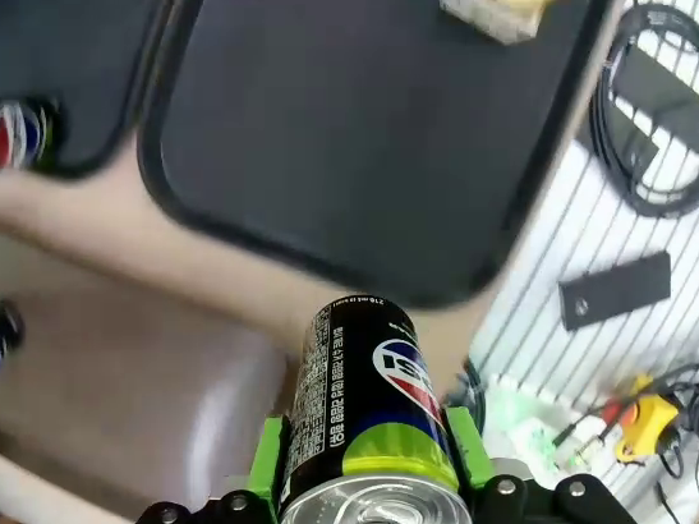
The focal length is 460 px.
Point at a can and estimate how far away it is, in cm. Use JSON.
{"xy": [376, 518], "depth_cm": 10.1}
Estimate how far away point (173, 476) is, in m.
0.418
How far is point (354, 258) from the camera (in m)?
0.321
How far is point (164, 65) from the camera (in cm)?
26.8
